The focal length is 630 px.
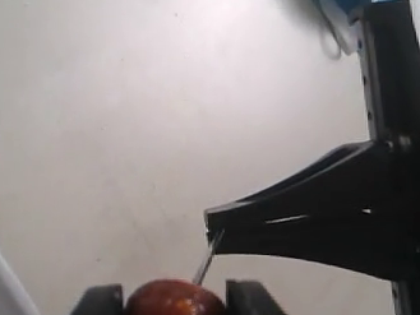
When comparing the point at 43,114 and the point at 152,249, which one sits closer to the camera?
the point at 43,114

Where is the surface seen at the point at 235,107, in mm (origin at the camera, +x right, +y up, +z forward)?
(16, 32, 409)

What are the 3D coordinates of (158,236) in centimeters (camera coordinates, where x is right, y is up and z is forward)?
(-2.8, -4.3, 33.7)

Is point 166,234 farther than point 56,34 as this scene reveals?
Yes

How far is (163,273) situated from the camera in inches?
13.24

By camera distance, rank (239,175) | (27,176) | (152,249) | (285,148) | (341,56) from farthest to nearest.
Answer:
(341,56) → (285,148) → (239,175) → (152,249) → (27,176)

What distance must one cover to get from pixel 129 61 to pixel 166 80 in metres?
0.029

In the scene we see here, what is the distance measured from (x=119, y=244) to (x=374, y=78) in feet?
0.504

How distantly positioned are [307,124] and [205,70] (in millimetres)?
119

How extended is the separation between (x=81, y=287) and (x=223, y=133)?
145mm

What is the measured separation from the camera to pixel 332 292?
470mm

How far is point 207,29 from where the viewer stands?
1.300ft

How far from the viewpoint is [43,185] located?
11.14 inches

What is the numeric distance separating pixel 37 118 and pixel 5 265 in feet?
0.231

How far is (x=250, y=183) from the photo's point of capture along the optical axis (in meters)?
0.411

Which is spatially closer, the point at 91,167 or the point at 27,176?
the point at 27,176

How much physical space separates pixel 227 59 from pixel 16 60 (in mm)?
164

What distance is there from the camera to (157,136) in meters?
0.347

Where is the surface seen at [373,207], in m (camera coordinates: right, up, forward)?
(0.056, -0.017, 0.221)

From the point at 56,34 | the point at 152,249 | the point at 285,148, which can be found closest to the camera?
the point at 56,34

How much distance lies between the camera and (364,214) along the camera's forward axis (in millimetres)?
221

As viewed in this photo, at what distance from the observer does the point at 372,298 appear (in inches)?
20.29

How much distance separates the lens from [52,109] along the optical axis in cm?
29.3
